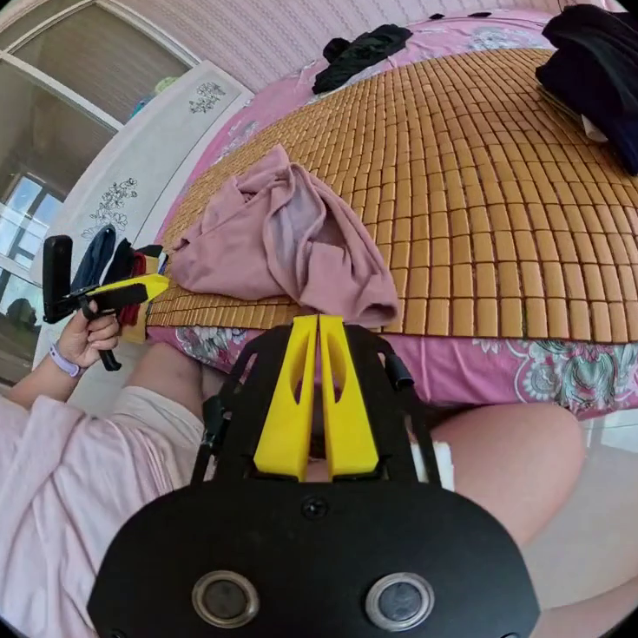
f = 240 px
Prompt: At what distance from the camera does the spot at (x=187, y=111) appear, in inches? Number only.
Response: 43.3

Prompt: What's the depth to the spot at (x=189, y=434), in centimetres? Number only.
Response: 34.4

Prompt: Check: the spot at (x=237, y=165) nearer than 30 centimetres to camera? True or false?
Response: False.

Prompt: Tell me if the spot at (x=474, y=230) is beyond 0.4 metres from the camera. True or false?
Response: False.

